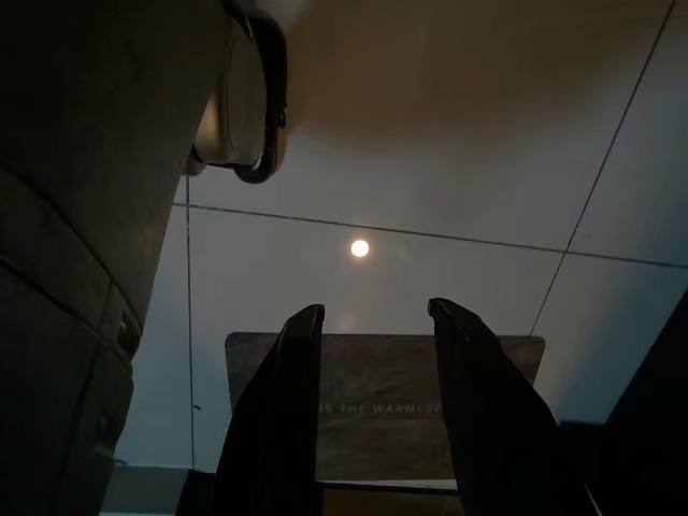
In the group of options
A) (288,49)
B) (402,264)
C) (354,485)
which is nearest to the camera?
(288,49)

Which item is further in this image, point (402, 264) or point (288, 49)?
point (402, 264)

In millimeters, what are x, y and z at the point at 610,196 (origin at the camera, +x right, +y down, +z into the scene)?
(396, -80, 642)

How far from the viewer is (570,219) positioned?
0.66m

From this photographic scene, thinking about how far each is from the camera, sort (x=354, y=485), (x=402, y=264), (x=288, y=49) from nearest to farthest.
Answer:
(x=288, y=49), (x=402, y=264), (x=354, y=485)

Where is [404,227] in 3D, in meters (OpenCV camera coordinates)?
(0.092, -0.035, 0.658)

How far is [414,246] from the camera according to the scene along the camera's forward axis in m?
0.67

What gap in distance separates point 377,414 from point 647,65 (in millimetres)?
704

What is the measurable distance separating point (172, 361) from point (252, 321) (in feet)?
0.57

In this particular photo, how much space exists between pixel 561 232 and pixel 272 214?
0.45m

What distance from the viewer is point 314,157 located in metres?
0.60

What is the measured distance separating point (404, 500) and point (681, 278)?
70.0cm

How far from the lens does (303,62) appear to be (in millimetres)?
541

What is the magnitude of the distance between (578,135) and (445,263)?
0.854 ft

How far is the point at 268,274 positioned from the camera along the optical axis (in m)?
0.69

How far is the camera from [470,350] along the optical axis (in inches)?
3.39

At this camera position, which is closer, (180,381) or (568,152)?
(568,152)

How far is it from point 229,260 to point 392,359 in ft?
1.11

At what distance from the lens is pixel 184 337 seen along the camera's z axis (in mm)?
745

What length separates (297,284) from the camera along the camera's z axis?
69.9 centimetres

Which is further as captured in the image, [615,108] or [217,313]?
[217,313]

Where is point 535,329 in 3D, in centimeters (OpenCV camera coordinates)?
(33.5, 13.9, 75.3)

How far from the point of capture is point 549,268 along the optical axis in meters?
0.70
